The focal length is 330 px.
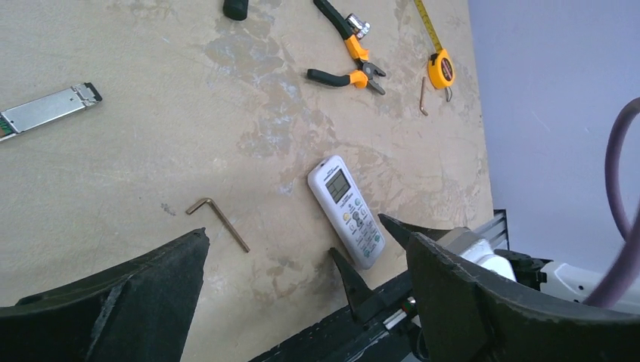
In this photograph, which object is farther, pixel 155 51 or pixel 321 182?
pixel 321 182

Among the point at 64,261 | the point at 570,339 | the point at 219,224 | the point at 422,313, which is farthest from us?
the point at 219,224

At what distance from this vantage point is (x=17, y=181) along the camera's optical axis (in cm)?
18.6

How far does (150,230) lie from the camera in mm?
232

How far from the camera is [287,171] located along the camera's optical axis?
32.0cm

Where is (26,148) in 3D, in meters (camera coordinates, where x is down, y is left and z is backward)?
(-0.019, 0.171, -0.190)

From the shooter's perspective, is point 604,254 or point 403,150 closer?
point 403,150

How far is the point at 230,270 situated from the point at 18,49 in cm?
19.9

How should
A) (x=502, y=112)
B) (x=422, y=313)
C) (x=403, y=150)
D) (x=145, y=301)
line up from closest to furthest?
(x=145, y=301), (x=422, y=313), (x=403, y=150), (x=502, y=112)

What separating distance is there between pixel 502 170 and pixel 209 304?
0.70 m

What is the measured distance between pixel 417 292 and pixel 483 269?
3.7 cm

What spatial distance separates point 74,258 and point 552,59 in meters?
0.80

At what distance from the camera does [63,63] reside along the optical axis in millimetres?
205

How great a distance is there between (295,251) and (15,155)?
0.22 metres

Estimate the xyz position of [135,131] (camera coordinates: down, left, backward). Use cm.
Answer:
(-3.5, 13.0, -23.0)

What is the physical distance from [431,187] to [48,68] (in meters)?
0.47

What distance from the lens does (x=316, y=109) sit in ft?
1.16

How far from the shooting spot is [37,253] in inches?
7.47

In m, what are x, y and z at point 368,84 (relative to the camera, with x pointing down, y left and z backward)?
(-0.122, -0.062, -0.410)

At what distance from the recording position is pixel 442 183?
0.54 m

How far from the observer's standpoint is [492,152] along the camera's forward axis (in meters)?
0.73

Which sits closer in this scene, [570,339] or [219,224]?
[570,339]

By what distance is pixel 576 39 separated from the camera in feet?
1.98
